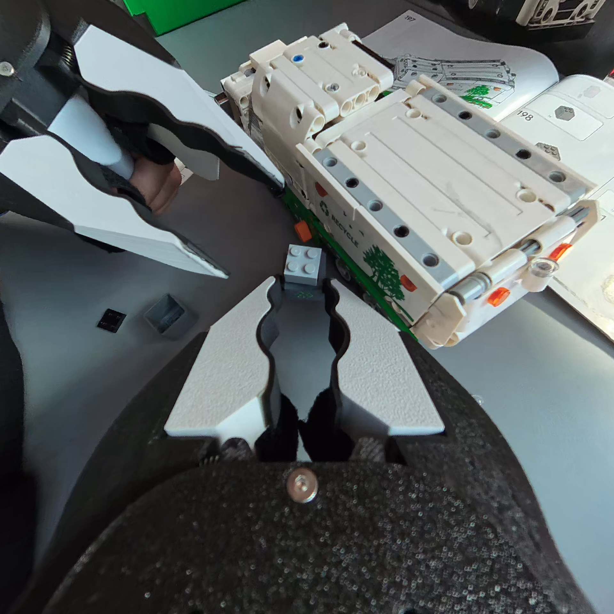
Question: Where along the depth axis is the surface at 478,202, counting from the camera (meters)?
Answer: 0.102 m

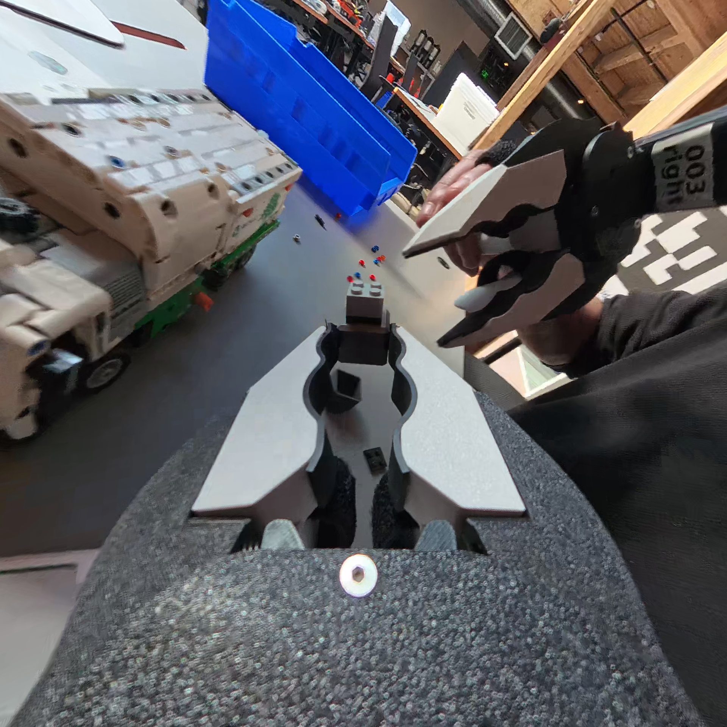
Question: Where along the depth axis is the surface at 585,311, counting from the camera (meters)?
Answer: 0.366 m

